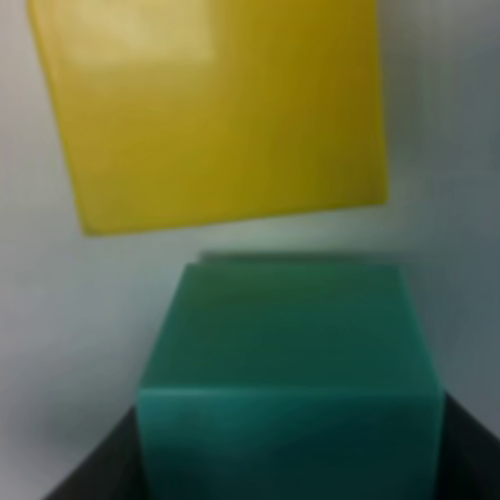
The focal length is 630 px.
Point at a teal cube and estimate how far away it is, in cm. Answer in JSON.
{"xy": [288, 365], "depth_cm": 8.9}
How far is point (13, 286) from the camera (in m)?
0.13
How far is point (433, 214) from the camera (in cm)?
12.2
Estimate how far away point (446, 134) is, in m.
0.12
